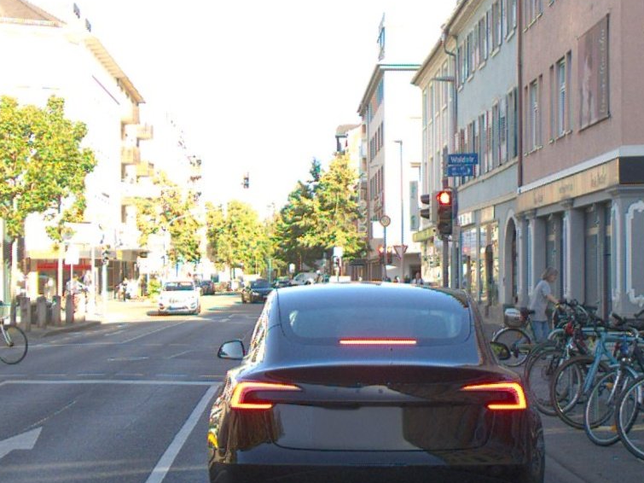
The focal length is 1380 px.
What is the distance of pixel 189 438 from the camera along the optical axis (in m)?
13.0

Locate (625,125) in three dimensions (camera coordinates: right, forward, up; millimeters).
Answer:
(6302, 28578, 2303)

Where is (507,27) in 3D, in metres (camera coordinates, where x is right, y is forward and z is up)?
(5.85, 43.49, 6.41)

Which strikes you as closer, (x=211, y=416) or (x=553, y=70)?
(x=211, y=416)

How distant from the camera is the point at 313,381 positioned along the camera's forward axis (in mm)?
6971

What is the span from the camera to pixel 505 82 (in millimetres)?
44167

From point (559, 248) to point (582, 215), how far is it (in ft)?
9.40

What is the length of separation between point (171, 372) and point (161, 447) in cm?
947

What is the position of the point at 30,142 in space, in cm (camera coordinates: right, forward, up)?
(-977, 4628, 316)

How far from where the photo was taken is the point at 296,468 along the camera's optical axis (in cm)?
682

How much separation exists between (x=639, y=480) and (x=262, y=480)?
4.06 m

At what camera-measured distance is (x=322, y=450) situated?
6.90 meters

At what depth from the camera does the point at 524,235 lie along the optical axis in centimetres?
4034

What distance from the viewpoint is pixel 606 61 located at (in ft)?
98.5

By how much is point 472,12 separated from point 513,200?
1079 cm

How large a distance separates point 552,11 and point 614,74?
24.0ft

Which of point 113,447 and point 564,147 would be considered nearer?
point 113,447

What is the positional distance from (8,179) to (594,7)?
21.9m

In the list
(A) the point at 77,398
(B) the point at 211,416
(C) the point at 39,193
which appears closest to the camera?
(B) the point at 211,416

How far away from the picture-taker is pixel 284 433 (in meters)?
6.87

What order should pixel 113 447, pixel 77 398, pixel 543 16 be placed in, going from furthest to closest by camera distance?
pixel 543 16 > pixel 77 398 > pixel 113 447

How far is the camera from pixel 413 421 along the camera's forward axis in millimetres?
6943

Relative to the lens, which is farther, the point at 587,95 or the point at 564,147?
the point at 564,147
